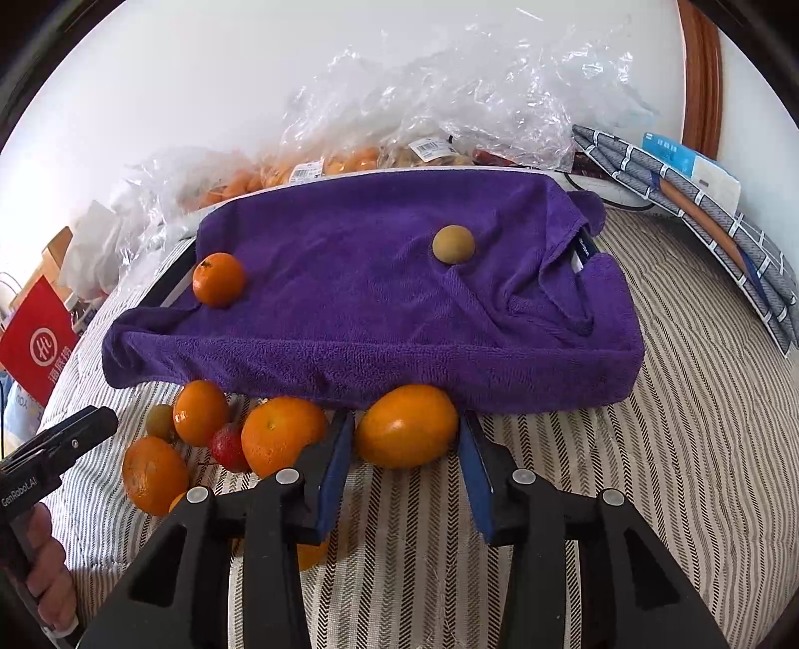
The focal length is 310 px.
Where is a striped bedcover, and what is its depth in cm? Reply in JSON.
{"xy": [412, 557], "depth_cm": 9.6}
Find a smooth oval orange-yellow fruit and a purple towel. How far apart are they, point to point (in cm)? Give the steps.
Smooth oval orange-yellow fruit: at (409, 429), depth ~ 10.4 cm
Purple towel: at (348, 309), depth ~ 18.2 cm
Difference across the image ~ 6.0 cm
Depth difference = 18.2 - 10.4 = 7.8 cm
Straight-line distance = sqrt(difference across the image**2 + depth difference**2) = sqrt(6.0**2 + 7.8**2) = 9.8 cm
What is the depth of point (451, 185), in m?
0.246
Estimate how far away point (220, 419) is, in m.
0.128
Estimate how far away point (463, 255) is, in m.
0.187
